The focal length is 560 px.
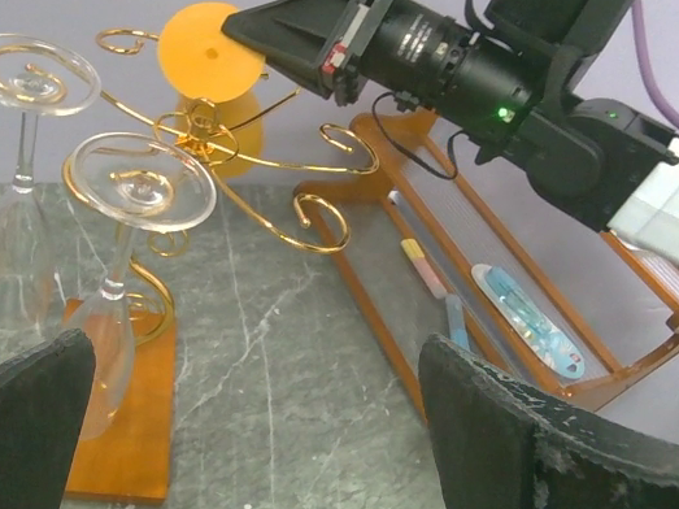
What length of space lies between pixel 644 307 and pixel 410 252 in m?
0.326

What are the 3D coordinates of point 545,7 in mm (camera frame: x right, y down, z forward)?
(115, -139, 333)

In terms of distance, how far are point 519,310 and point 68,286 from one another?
0.519 meters

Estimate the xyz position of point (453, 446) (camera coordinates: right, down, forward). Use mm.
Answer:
(24, 41, 121)

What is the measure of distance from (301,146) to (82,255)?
38.4 centimetres

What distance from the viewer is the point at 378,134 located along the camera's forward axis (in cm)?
86.4

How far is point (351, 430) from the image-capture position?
644 mm

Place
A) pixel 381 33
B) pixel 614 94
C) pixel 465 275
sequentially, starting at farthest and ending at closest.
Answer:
1. pixel 614 94
2. pixel 465 275
3. pixel 381 33

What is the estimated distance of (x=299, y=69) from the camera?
38.2cm

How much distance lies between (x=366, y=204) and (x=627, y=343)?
1.450ft

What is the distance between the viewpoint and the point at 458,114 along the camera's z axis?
14.98 inches

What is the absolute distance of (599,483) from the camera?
0.069 meters

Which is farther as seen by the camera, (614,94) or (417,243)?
(417,243)

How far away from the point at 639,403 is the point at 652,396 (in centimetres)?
2.0

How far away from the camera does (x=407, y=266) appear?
35.60 inches

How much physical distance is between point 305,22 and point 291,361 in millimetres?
413

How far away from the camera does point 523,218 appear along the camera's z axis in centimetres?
88.9

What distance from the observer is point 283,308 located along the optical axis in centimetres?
73.7

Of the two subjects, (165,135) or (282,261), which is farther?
(282,261)

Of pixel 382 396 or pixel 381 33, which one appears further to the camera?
pixel 382 396

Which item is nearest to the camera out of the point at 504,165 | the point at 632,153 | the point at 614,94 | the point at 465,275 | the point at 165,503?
the point at 632,153

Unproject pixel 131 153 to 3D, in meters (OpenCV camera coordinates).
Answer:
(-0.102, -0.049, 0.266)

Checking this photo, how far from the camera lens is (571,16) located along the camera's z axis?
1.090ft
